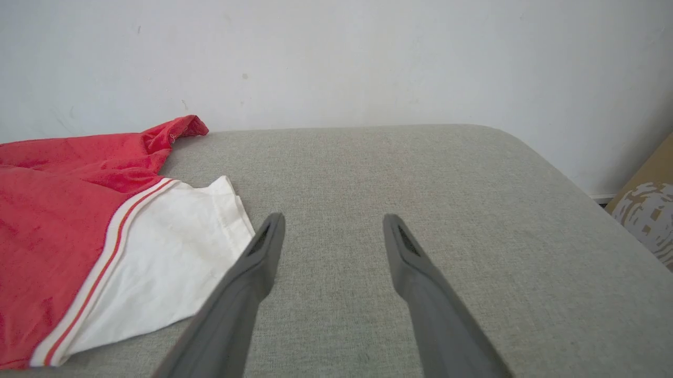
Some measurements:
Of the two, the white wall at [337, 57] and the white sleeve at [174, 272], the one nearest the camera is the white sleeve.
The depth of the spot at pixel [508, 59] is 43.9 cm.
Between the spot at pixel [58, 25] and the spot at pixel [275, 244], the more distant from the lens is the spot at pixel [58, 25].
From the viewpoint of this photo, the spot at pixel [294, 122] is 50.8 cm away.
